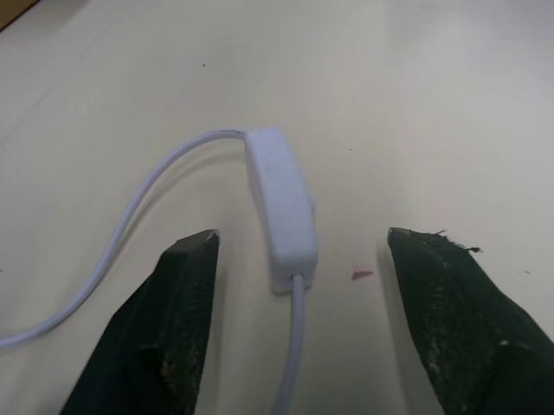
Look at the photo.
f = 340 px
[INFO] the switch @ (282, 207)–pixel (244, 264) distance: 3.4 centimeters.
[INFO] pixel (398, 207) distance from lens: 12.8 centimeters.
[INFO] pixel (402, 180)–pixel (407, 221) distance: 2.0 centimeters.
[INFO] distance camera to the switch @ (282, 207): 10.1 centimeters.
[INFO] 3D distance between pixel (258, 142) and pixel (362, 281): 5.9 centimeters.
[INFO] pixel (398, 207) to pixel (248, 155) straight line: 5.9 centimeters.
